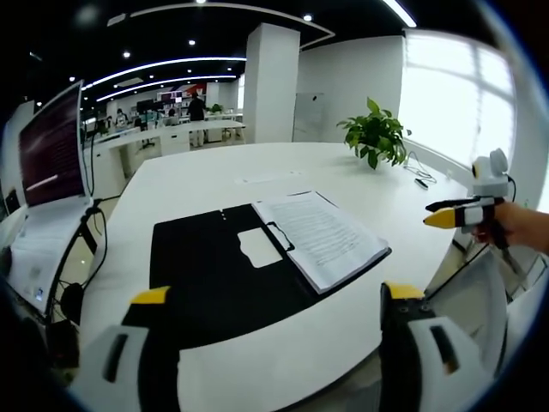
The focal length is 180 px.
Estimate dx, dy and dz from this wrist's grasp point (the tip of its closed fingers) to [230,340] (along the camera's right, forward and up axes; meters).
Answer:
(-0.067, 0.074, -0.124)

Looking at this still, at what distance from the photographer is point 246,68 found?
8.258 feet

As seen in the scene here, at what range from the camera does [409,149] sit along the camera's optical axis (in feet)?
5.985

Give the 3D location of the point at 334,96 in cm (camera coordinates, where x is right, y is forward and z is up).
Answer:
(104.3, 268.8, 195.6)

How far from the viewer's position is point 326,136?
310.3cm

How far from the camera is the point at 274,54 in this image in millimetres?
2132

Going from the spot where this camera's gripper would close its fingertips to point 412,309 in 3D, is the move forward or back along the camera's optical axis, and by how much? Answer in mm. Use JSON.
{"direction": "back", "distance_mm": 55}

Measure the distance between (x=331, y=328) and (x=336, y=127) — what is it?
321.5cm

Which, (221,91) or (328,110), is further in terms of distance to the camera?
(221,91)

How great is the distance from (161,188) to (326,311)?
626 mm

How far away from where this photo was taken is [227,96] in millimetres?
5991

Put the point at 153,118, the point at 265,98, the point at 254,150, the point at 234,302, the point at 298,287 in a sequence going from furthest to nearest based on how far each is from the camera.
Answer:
the point at 153,118
the point at 265,98
the point at 254,150
the point at 298,287
the point at 234,302

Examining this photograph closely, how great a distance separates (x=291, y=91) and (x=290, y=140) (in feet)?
3.006

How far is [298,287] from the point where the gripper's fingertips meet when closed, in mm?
182

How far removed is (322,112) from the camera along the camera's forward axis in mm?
3025

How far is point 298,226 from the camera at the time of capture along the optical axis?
40.4 cm

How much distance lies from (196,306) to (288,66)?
10.724 ft

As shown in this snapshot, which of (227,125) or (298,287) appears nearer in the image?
(298,287)

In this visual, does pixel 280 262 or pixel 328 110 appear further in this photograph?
pixel 328 110

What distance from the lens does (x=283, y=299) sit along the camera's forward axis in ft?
0.837

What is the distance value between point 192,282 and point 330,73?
369.2 centimetres

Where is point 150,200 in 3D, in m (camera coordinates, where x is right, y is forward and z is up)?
(-0.408, 0.481, 0.018)

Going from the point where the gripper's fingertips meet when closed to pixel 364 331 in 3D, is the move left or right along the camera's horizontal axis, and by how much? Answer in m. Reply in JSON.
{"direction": "right", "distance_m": 0.130}

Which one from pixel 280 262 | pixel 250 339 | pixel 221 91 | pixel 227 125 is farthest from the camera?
pixel 221 91

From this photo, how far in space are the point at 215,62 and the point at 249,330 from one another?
667.9 cm

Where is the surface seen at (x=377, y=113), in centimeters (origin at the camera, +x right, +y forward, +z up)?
(53.0, 75.7, 48.7)

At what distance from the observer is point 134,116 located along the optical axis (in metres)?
3.676
